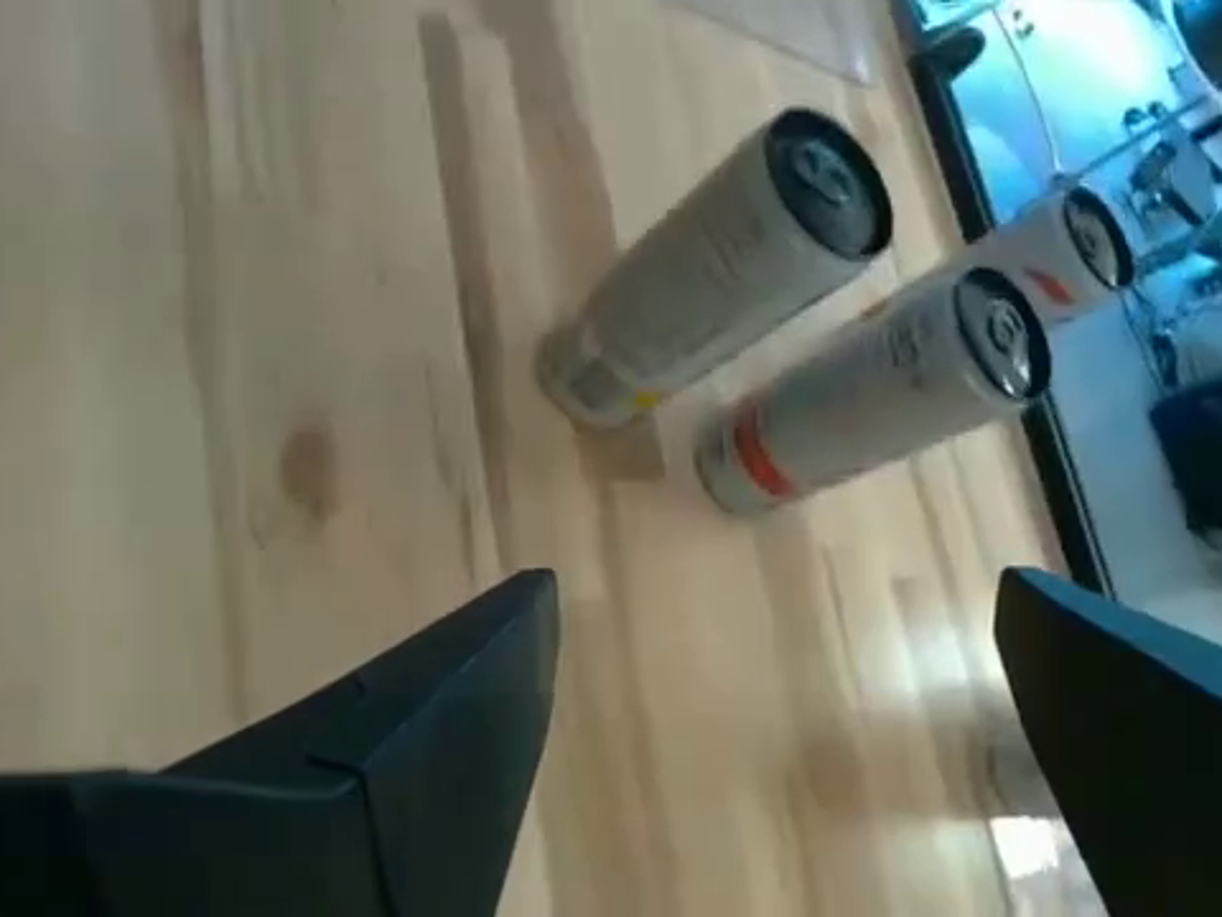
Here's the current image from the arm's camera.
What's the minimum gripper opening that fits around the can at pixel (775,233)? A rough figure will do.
about 5cm
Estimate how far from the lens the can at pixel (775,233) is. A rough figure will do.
about 25cm
